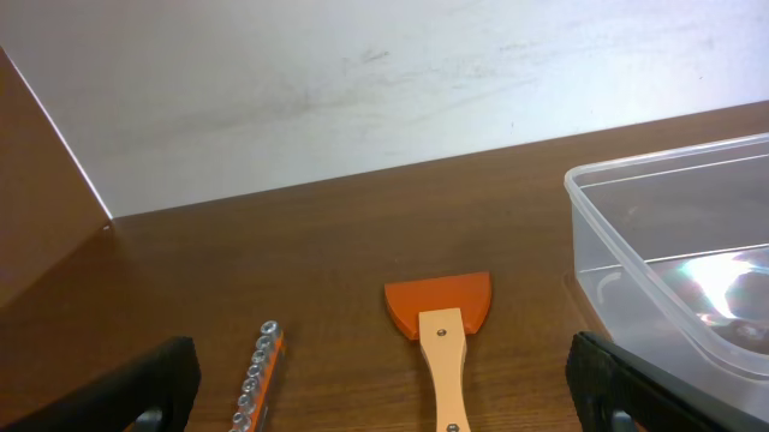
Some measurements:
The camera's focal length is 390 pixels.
The side of the gripper that the container at (x=671, y=205) is on is the right.
For the fingertips to be even with the container at (x=671, y=205), the arm must advance 0.207 m.
Relative to the gripper, the orange-bladed scraper at (x=439, y=306) is on the right.
The axial distance from the jaws to the orange-bladed scraper at (x=439, y=306) is 0.192 m.
